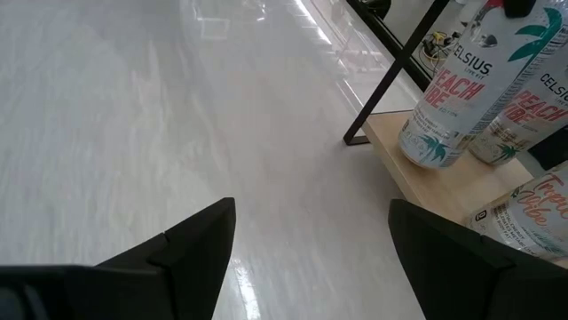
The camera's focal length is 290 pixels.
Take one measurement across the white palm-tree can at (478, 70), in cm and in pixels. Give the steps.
Physical size ≈ 5.8 cm
Opposite edges: (455, 48), (510, 100)
Size in the image = √((510 - 455)² + (100 - 48)²) = 76 px
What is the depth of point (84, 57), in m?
0.300
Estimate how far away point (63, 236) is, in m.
0.196
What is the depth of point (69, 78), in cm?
27.7
